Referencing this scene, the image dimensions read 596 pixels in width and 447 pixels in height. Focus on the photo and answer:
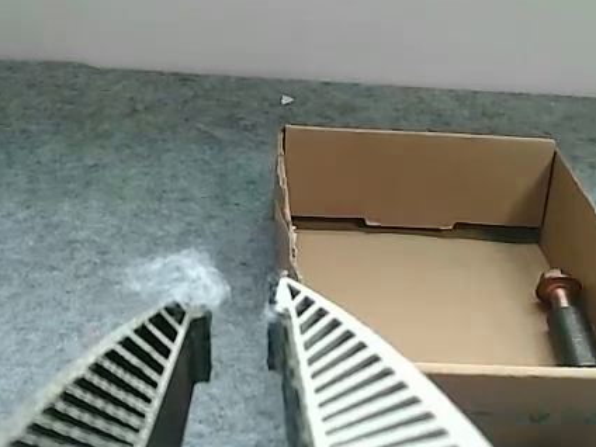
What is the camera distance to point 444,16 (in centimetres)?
46.8

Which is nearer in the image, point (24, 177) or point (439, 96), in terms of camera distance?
point (24, 177)

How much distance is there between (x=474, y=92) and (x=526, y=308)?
0.226m

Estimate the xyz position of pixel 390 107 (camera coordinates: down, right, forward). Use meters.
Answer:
(-0.085, 0.068, 0.470)

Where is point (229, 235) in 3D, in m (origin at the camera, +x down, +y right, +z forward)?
(0.007, -0.037, 0.345)

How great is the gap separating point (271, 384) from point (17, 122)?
0.247 meters

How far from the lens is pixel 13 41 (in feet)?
1.473

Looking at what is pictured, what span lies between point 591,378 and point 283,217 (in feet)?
0.446

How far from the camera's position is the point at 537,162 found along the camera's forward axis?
0.356 m

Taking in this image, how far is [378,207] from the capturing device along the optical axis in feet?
1.163

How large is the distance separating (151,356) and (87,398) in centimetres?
1.6

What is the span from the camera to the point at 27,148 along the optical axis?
0.378 m

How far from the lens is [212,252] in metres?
0.333

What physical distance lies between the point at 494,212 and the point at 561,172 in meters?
0.040

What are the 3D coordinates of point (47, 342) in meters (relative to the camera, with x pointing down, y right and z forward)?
(0.053, -0.112, 0.277)

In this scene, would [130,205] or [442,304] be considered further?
[130,205]

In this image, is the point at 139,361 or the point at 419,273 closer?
the point at 139,361

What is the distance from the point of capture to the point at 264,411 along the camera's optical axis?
0.878 feet

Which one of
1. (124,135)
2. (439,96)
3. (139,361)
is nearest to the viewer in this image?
(139,361)

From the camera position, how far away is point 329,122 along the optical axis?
44.4 cm

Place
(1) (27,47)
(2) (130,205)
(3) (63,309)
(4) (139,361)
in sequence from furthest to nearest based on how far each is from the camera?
(1) (27,47), (2) (130,205), (3) (63,309), (4) (139,361)

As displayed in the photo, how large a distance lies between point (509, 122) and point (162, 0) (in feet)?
0.873

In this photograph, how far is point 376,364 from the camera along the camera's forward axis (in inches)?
4.03
